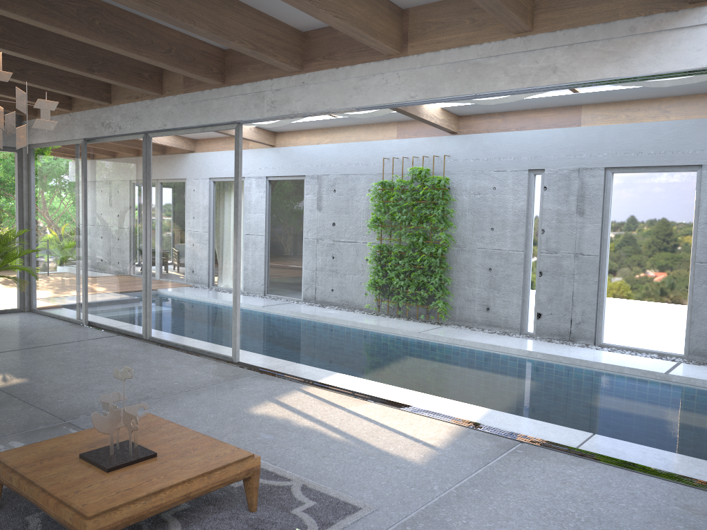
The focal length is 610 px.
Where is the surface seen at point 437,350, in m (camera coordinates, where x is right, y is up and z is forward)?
(1.14, -1.17, 8.32)

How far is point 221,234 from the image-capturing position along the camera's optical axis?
7140 mm

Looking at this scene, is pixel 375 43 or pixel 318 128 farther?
pixel 318 128

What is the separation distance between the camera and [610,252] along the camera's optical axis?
8.45 meters

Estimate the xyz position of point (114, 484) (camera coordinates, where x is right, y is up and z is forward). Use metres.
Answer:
(-1.20, -1.10, 3.07)

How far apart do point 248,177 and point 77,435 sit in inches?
380

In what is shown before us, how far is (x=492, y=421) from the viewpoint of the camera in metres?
5.29

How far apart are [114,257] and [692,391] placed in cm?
748

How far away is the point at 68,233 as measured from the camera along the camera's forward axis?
365 inches

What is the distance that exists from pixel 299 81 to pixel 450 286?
15.9 feet

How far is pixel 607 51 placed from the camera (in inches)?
167

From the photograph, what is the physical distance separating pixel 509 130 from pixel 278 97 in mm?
4406

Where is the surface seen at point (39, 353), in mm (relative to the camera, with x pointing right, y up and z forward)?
(-3728, -1052, 7258)

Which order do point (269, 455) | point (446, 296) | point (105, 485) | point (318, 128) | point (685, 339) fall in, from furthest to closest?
point (318, 128), point (446, 296), point (685, 339), point (269, 455), point (105, 485)

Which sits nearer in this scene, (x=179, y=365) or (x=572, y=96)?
(x=179, y=365)

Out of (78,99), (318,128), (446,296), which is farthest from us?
(318,128)

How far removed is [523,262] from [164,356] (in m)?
5.28

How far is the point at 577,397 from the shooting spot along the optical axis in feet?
20.7

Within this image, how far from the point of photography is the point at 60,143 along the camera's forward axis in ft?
30.4

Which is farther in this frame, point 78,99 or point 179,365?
point 78,99

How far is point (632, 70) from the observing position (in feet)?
13.6

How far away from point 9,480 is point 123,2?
11.2ft

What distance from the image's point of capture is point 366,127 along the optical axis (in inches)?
434
